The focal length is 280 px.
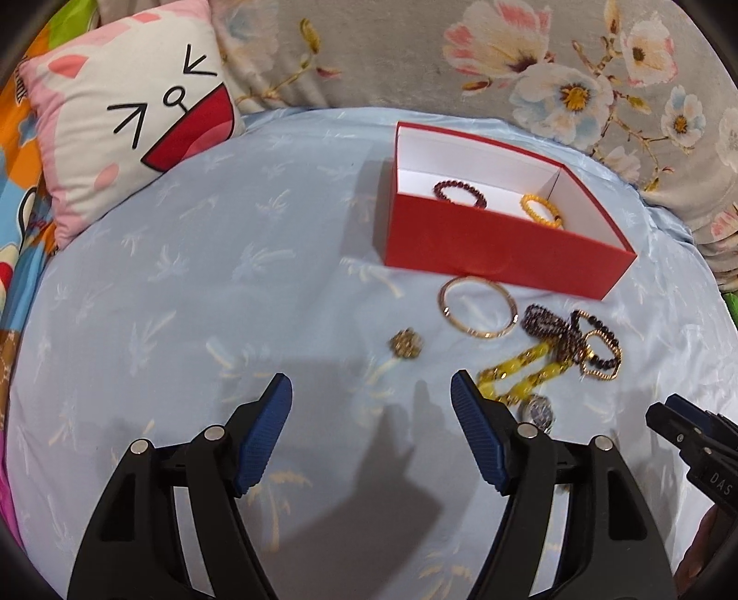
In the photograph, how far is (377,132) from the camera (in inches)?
14.75

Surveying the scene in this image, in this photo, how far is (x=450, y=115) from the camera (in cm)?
43.2

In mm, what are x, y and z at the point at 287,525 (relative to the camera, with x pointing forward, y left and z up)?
(101, 40, -110)

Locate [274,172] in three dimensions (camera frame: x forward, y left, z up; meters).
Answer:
(0.307, 0.115, 0.154)

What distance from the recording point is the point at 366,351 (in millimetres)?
169

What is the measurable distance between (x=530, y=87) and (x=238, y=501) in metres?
0.640

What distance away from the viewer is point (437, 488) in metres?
0.120

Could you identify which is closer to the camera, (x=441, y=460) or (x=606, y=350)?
(x=441, y=460)

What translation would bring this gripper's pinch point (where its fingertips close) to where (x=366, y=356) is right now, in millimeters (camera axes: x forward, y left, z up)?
(36, 1, 1)

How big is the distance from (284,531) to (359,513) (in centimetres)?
3.8

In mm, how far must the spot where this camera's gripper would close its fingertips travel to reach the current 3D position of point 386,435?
38

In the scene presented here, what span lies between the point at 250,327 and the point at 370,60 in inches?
18.07

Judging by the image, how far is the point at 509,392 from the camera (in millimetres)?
154

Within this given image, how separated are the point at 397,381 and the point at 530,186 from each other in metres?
0.322

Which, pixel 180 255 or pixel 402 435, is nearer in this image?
pixel 402 435

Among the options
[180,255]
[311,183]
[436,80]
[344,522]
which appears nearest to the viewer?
[344,522]

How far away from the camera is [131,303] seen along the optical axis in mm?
172

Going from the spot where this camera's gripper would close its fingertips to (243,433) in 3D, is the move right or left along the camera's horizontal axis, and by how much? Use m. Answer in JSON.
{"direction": "left", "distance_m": 0.038}

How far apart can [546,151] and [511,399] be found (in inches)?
19.03

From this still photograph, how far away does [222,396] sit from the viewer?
0.141 m

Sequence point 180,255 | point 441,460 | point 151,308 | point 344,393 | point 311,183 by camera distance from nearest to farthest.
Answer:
1. point 441,460
2. point 344,393
3. point 151,308
4. point 180,255
5. point 311,183

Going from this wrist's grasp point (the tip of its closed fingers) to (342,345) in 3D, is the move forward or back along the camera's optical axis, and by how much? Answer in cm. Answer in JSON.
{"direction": "forward", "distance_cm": 4.0}

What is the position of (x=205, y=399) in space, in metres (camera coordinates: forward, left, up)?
(0.138, 0.095, -0.058)

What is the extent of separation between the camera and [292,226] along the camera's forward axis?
24.0 centimetres

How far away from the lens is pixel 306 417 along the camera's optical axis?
0.140 m

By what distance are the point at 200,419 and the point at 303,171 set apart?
28.7cm
